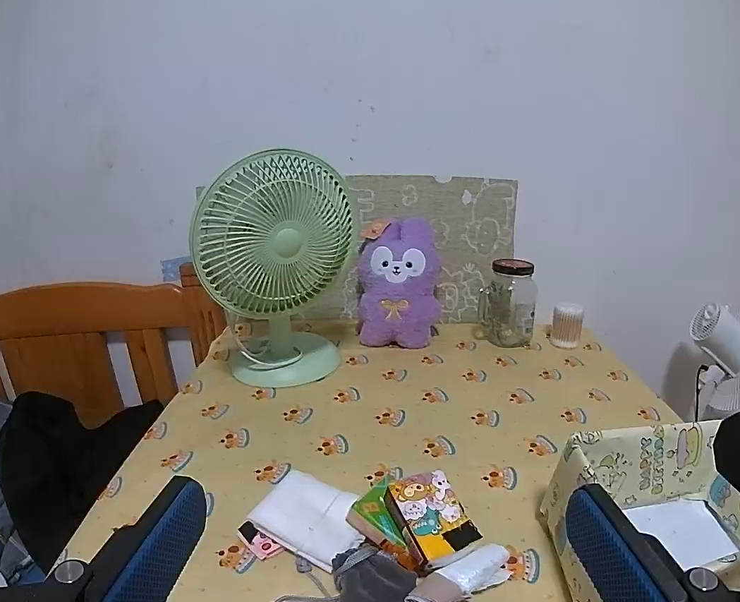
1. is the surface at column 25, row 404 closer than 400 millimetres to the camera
no
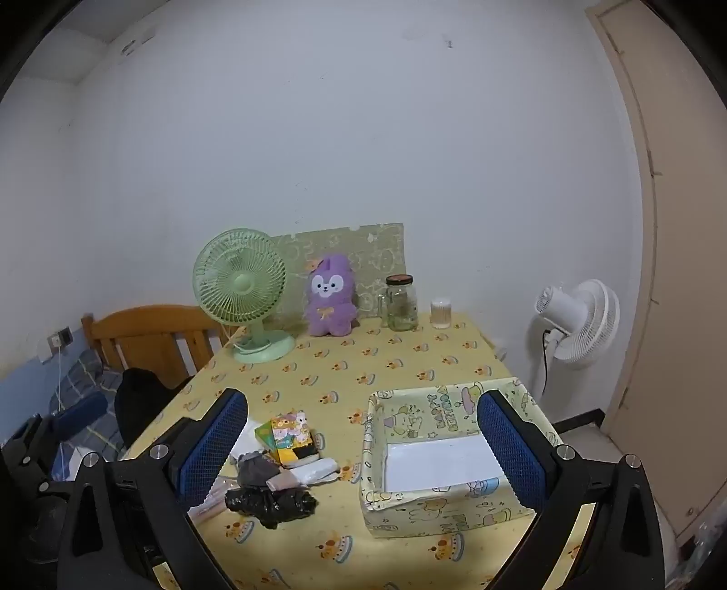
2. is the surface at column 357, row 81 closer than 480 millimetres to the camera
no
